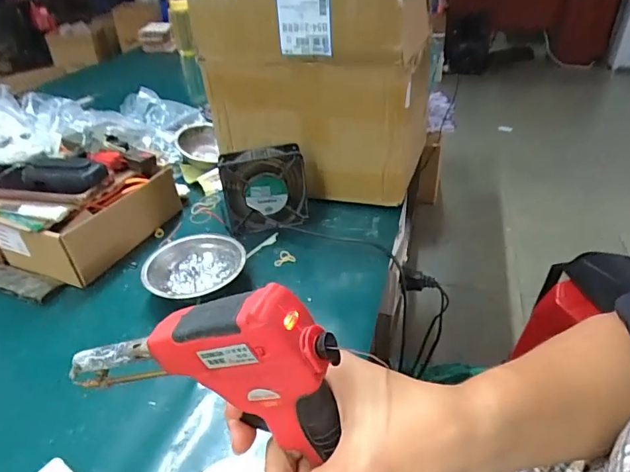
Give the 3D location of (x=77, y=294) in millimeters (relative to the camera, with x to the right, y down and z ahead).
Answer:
(-312, 77, 585)

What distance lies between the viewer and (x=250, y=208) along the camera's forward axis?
0.656m

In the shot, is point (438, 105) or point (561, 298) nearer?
point (561, 298)

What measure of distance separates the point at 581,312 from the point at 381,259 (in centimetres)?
47.7

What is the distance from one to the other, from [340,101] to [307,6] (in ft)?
0.443

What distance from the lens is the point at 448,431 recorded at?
21.2cm

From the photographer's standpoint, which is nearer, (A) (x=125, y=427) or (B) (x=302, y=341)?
(B) (x=302, y=341)

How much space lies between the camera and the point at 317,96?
2.108 feet

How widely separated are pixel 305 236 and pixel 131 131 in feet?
1.648

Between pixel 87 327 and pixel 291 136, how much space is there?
405 mm

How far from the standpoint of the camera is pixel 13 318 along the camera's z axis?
0.556m

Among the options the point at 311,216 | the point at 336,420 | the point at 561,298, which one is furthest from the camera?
the point at 561,298

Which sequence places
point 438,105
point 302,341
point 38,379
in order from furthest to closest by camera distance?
1. point 438,105
2. point 38,379
3. point 302,341

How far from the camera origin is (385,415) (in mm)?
214

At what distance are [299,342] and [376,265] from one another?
443 mm

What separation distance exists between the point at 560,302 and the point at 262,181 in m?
0.639

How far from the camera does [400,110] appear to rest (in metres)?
0.665

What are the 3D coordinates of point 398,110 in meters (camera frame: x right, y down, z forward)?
(0.125, -0.187, 0.665)

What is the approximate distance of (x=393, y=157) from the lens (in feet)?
2.117

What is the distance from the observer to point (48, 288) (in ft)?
1.942

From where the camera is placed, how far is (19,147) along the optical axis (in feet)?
2.346

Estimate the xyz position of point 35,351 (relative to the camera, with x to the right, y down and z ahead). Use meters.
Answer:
(-0.313, 0.129, 0.497)
